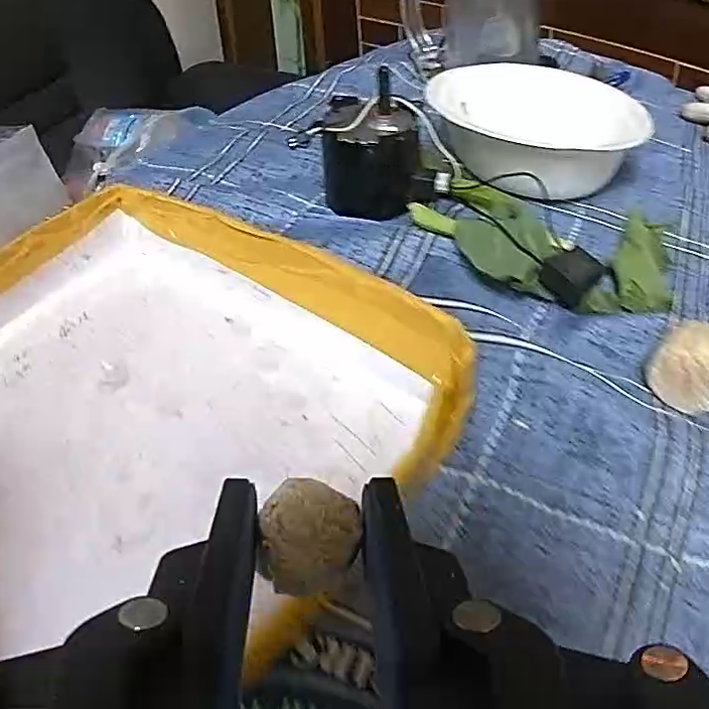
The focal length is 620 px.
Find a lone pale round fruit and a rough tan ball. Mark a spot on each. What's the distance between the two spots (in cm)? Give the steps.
Lone pale round fruit: pixel (689, 366), depth ~ 21.5 cm
Rough tan ball: pixel (310, 535), depth ~ 10.8 cm
Difference in the image plane ~ 15.6 cm
Depth difference = 21.5 - 10.8 = 10.7 cm
Total distance = sqrt(difference in the image plane**2 + depth difference**2) = sqrt(15.6**2 + 10.7**2) = 18.9 cm
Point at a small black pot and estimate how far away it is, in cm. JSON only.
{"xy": [371, 167], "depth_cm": 32.1}
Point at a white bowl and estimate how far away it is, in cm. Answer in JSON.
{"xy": [538, 127], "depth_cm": 37.8}
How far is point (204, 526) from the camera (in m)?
0.209
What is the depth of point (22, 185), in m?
0.608
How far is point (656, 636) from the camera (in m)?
0.161
